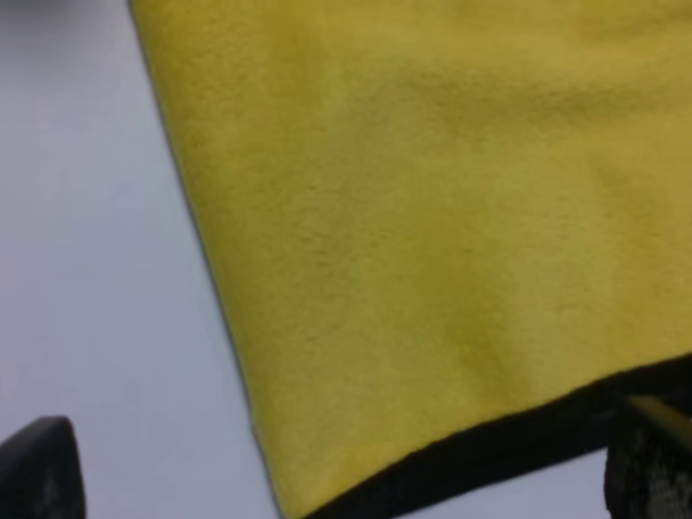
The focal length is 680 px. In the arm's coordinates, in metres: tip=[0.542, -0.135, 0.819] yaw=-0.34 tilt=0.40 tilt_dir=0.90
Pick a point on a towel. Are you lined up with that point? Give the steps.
Towel: pixel (443, 228)
Spot straight below the gripper: (307, 383)
Error right in the image ~ 0.041 m
Error up in the image ~ 0.043 m
Image right, in the arm's axes = (cos(yaw), sin(yaw)) = (cos(-0.34), sin(-0.34)) = (0.943, -0.333)
Image up, in the arm's axes = (-sin(yaw), cos(yaw)) = (0.333, 0.943)
Move = error right * image right + error up * image up = 0.041 * (0.943, -0.333) + 0.043 * (0.333, 0.943) = (0.053, 0.027) m
Target = tip + move = (0.542, -0.135) + (0.053, 0.027) = (0.595, -0.108) m
Length of the move = sqrt(0.053**2 + 0.027**2) = 0.059 m
Lined up (within 0.02 m)? 0.059 >= 0.02, so no
